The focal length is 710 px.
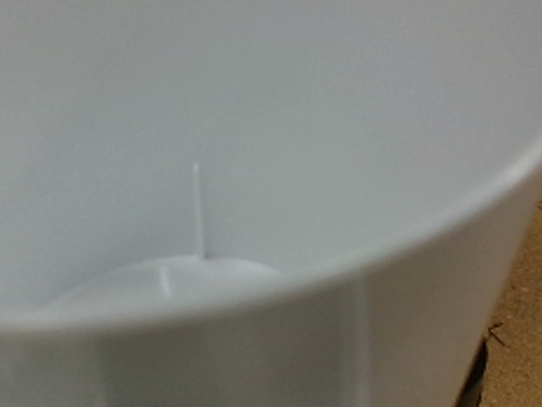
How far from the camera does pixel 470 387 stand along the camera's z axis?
0.440 metres

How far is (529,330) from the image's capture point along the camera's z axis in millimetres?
514

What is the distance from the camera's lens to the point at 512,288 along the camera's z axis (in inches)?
21.63

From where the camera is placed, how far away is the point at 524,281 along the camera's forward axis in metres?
0.556

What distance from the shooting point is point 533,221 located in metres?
0.622

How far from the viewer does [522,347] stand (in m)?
0.501
